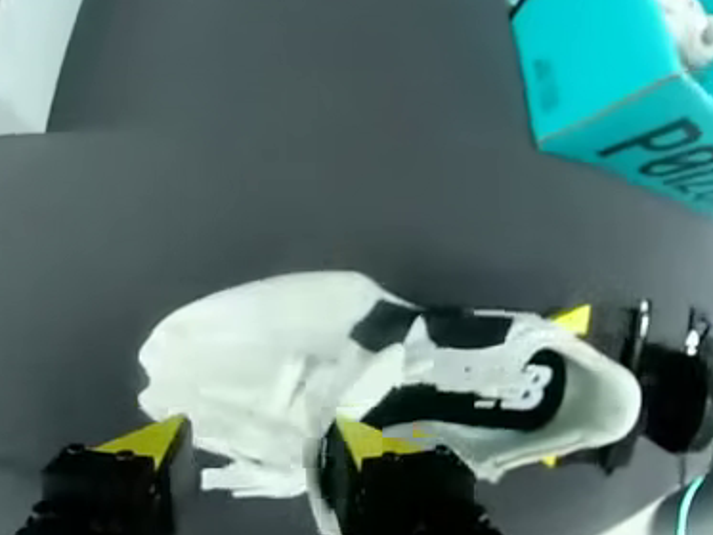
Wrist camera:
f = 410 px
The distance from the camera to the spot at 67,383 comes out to 8 inches.
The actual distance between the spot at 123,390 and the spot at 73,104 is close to 8 inches.
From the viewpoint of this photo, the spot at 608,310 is 13 inches away.
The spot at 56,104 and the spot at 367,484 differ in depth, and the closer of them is the spot at 367,484.
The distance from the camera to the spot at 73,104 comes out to 8 inches.
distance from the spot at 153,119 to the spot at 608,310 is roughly 16 inches
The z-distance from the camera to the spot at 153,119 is 9 inches.
